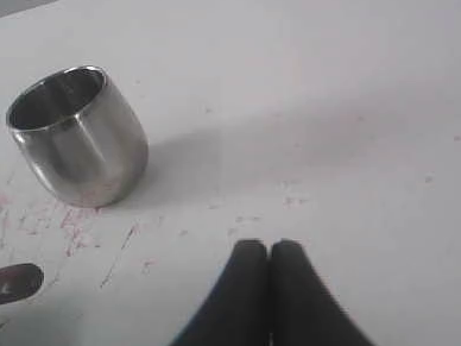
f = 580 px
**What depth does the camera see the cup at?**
around 0.362m

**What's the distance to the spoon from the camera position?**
around 0.253m

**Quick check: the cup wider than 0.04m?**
yes

